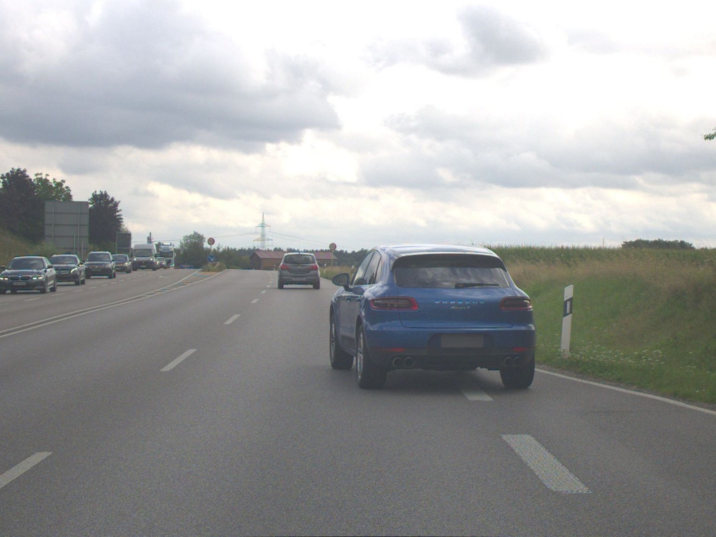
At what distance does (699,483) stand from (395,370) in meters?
5.83

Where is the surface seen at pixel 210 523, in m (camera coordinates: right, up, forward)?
(-0.82, -1.41, 8.54)

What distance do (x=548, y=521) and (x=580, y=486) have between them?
4.35 feet

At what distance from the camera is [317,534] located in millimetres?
8137

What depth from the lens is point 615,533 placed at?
325 inches

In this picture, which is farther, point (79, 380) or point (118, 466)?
point (79, 380)

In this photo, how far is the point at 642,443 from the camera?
12207 mm

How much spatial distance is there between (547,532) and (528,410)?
6.47 meters

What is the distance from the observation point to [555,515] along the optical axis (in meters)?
8.78

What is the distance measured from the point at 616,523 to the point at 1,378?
1130cm

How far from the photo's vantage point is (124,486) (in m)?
9.81

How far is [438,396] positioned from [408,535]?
25.0 ft

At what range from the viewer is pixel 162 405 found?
48.9ft

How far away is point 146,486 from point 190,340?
49.8ft

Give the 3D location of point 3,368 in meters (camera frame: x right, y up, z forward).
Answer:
(-4.58, -1.28, 19.82)

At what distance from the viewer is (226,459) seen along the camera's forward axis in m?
11.2

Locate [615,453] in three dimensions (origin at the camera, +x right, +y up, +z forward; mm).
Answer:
(1944, -1390, 11585)

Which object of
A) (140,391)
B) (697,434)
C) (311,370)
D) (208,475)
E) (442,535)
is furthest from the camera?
(311,370)

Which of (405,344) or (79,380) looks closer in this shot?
(405,344)

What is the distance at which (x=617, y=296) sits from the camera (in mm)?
30944

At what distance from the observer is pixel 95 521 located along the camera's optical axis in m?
8.65

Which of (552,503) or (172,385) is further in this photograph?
(172,385)

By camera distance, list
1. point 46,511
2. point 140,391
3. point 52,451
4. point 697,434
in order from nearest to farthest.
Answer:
1. point 46,511
2. point 52,451
3. point 697,434
4. point 140,391
